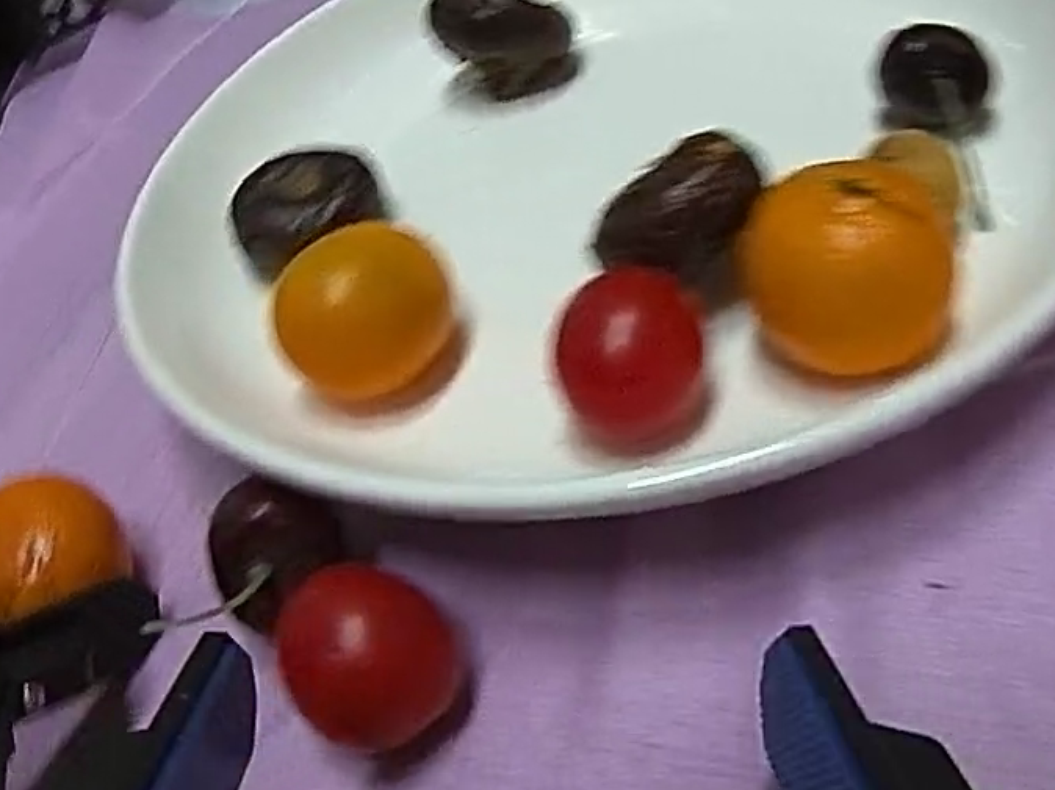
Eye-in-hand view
Picture this frame reflected across its horizontal center line. On which side of the orange @ (844, 258), left or right, does the cherry tomato @ (367, 648) land? Format: JSON
Answer:
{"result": "left"}
If objects are stored in an array ordered by image column, with index 0 at the left, which gets index 0: the orange @ (844, 258) or the cherry tomato @ (367, 648)? Format: JSON
Answer:
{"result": "the cherry tomato"}
To slip past the white oval plate @ (731, 5) without contact, should the gripper travel along the left or right part of the frame? Format: JSON
Answer:
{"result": "left"}
